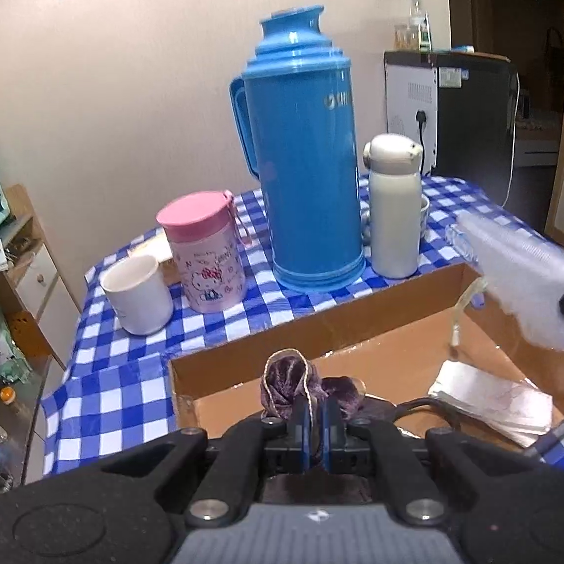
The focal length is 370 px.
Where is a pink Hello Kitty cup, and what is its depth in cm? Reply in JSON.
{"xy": [207, 248], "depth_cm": 41.9}
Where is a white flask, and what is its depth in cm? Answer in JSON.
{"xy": [395, 208], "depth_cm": 43.2}
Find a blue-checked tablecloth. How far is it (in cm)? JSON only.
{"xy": [120, 396], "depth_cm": 37.1}
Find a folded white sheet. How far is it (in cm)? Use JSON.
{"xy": [496, 401], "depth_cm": 30.4}
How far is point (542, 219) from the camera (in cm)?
214.2
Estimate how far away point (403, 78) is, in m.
0.903
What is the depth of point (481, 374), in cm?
32.7
